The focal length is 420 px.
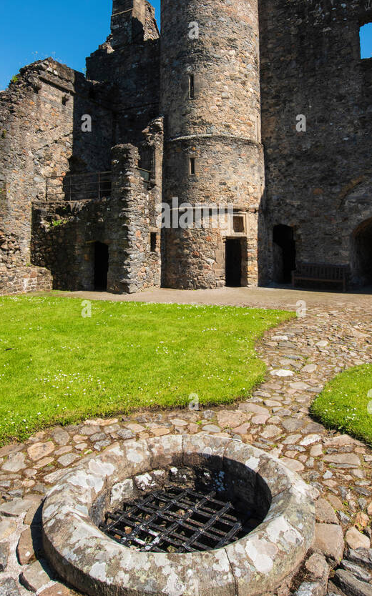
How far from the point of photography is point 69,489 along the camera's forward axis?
3784 mm

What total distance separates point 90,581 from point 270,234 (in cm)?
2030

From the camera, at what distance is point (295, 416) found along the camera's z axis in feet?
18.5

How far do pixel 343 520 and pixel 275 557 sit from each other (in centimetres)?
99

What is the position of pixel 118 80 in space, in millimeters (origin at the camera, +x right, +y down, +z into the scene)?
(-4189, -13550, 24594)

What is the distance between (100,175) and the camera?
2077 cm

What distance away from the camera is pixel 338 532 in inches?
142

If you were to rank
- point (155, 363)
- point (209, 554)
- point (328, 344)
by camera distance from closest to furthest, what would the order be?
1. point (209, 554)
2. point (155, 363)
3. point (328, 344)

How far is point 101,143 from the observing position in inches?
939

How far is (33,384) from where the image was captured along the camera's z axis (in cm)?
641

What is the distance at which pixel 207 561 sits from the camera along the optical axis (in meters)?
3.02

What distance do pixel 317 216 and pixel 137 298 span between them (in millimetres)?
10313

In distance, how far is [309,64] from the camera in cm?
2002

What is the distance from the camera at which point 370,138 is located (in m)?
19.0

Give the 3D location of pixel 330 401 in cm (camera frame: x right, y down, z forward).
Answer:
(197, 136, 582)

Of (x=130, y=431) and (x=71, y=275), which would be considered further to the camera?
(x=71, y=275)

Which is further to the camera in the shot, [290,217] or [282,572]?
[290,217]

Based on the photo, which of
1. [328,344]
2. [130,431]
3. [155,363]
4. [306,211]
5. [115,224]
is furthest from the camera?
[306,211]

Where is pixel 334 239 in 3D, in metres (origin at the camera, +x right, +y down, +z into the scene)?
(7.35, -2.95, 20.30)

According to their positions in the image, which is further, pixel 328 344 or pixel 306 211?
pixel 306 211

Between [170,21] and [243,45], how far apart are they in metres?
3.76

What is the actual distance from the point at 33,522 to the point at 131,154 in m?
15.8

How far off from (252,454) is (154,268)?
15.8m
